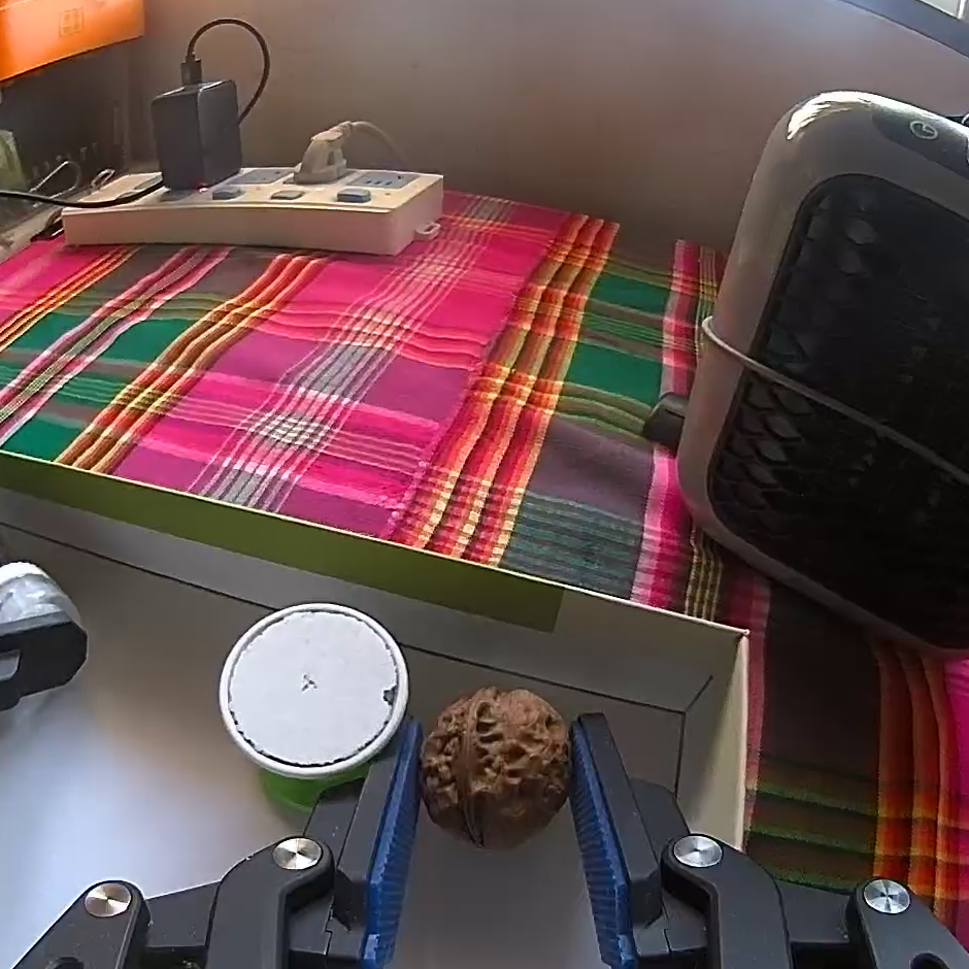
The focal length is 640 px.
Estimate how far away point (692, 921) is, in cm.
6.9
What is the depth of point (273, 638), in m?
0.111
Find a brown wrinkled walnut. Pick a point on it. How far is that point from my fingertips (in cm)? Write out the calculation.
Where the fingertips would meet: pixel (493, 747), depth ≈ 12.9 cm
Brown wrinkled walnut: pixel (495, 754), depth ≈ 10.3 cm
Ahead = object depth − fingertip depth = 10.3 − 12.9 = -2.6 cm
Right of the fingertips ≈ 0.0 cm
Down from the fingertips ≈ -0.6 cm
Distance = √(ahead² + right² + down²) = √((-2.6)² + 0.0² + (-0.6)²) = 2.7 cm
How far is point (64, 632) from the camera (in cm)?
12.2
